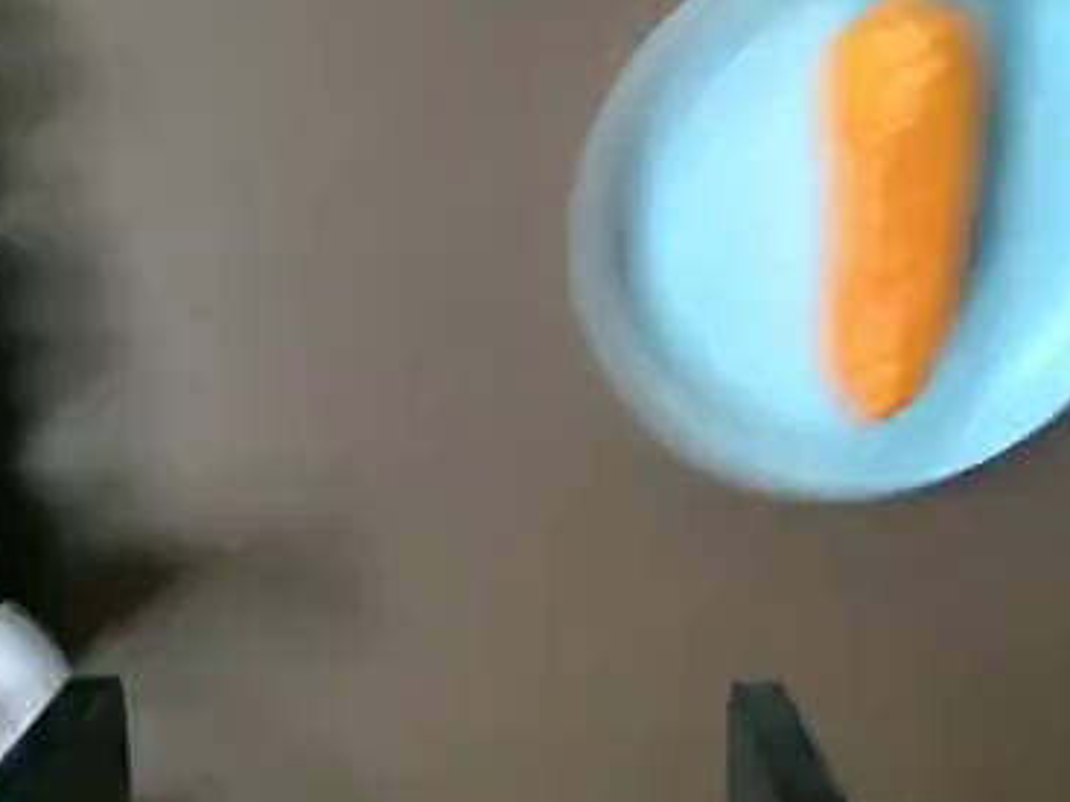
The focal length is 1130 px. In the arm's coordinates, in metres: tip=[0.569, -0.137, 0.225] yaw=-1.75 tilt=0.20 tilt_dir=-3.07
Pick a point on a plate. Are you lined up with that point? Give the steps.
Plate: pixel (698, 205)
Going straight down, the gripper lands at: (437, 272)
Gap right in the image ≈ 0.083 m
Gap up in the image ≈ 0.021 m
Image right, in the arm's axes = (cos(yaw), sin(yaw)) = (cos(-1.75), sin(-1.75)) = (-0.178, -0.984)
Image up, in the arm's axes = (-sin(yaw), cos(yaw)) = (0.984, -0.178)
Move = gap right × image right + gap up × image up = 0.083 × (-0.178, -0.984) + 0.021 × (0.984, -0.178) = (0.006, -0.085) m
New position = tip + move = (0.569, -0.137) + (0.006, -0.085) = (0.575, -0.222) m
Distance to move = √(0.006² + (-0.085)²) = 0.085 m
Lined up (within 0.02 m)? 0.085 ≥ 0.02, so no
